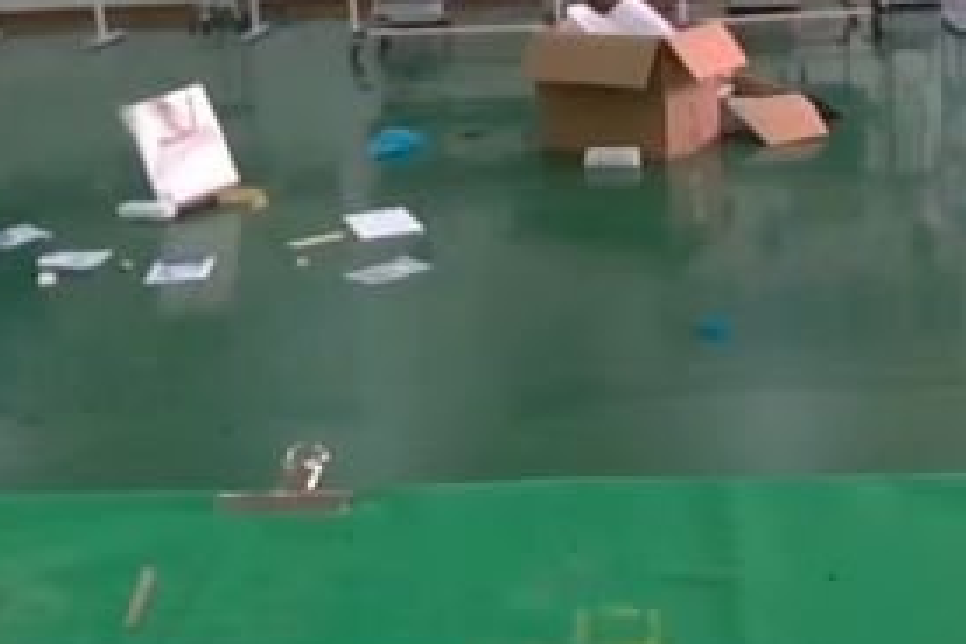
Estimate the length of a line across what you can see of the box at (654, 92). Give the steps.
Actual span ≈ 56.5 cm
Endpoints: (541, 96), (719, 91)
Span in the image = √((719 − 541)² + (96 − 91)²) = 178 px
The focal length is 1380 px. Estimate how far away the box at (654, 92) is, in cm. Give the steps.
Distance = focal length × actual span / span in the image = 1380 × 56.5 / 178 = 438.0 cm
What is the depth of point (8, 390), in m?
2.899
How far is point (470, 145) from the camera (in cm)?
488.8
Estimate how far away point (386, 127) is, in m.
5.104
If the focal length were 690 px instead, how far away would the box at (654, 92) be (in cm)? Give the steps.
Distance = focal length × actual span / span in the image = 690 × 56.5 / 178 = 219.0 cm
